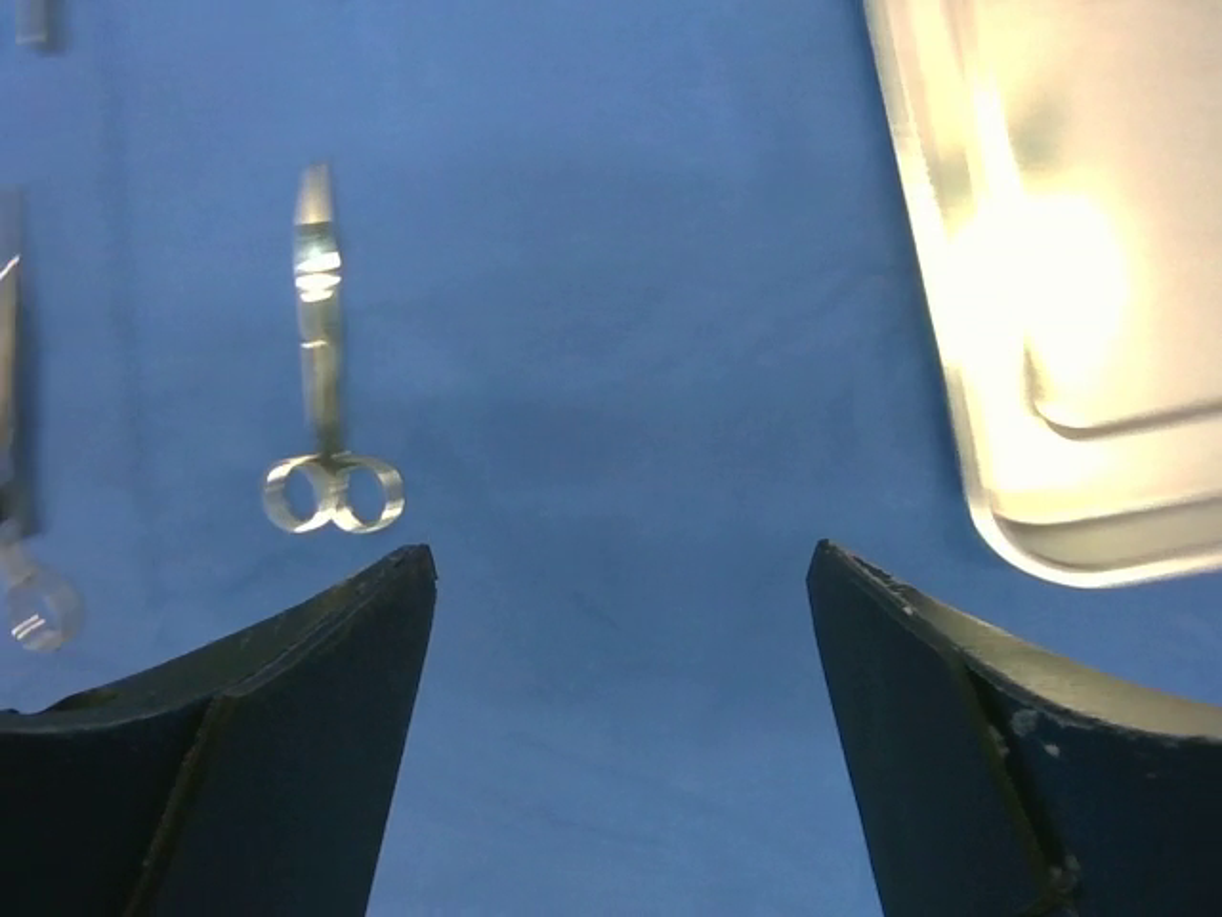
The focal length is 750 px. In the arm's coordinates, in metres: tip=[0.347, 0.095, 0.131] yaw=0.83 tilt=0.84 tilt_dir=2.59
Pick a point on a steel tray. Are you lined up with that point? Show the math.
Steel tray: pixel (1070, 289)
Spot straight below the gripper: (690, 504)
Offset right in the picture ≈ 0.117 m
Offset up in the picture ≈ 0.069 m
Picture right, in the arm's axes = (cos(yaw), sin(yaw)) = (cos(0.83), sin(0.83)) = (0.675, 0.738)
Picture up, in the arm's axes = (-sin(yaw), cos(yaw)) = (-0.738, 0.675)
Move = offset right * picture right + offset up * picture up = 0.117 * (0.675, 0.738) + 0.069 * (-0.738, 0.675) = (0.028, 0.133) m
Goal = tip + move = (0.347, 0.095) + (0.028, 0.133) = (0.375, 0.228) m
Distance to move = sqrt(0.028^2 + 0.133^2) = 0.136 m
Lined up (within 0.02 m)? 0.136 >= 0.02, so no
